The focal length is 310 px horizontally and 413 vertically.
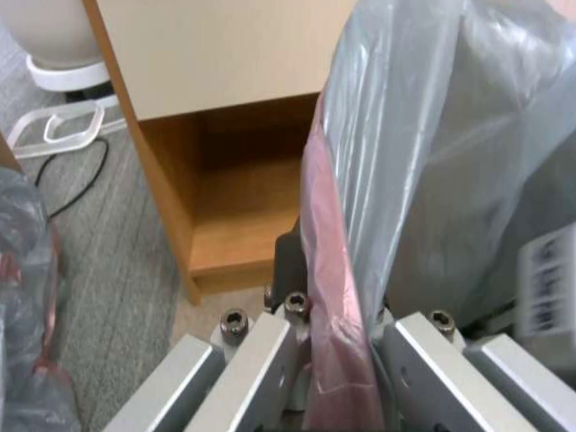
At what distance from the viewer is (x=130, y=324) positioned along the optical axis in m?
0.536

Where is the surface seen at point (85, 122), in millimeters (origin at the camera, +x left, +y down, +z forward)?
(592, -206, 908)

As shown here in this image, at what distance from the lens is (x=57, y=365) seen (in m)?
0.485

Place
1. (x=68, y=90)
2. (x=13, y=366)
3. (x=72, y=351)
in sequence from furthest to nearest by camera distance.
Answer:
1. (x=68, y=90)
2. (x=72, y=351)
3. (x=13, y=366)

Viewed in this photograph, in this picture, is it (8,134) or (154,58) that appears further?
(8,134)

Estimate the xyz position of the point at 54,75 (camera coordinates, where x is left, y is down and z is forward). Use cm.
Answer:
(67.6, -30.5, 89.8)

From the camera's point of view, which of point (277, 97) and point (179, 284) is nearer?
point (277, 97)

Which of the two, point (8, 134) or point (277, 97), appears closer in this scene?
point (277, 97)

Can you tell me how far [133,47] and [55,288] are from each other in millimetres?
382

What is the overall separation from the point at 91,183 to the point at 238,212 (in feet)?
1.450

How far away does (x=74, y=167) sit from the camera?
31.59 inches

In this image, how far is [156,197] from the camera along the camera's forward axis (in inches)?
16.20

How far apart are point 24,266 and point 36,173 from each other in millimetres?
414

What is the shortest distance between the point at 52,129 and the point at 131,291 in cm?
58.2

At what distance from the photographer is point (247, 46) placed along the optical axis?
316 mm

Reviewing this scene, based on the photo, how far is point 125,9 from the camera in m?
0.284

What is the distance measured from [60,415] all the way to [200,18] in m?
0.428

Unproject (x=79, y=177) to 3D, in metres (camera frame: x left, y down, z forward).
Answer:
(0.522, -0.073, 0.777)

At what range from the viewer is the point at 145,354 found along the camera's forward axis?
0.504 meters

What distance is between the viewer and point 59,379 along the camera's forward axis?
0.456 meters

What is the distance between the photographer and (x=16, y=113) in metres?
0.988

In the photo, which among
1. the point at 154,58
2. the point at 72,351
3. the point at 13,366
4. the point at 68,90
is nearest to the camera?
the point at 154,58

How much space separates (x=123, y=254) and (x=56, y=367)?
0.190 metres
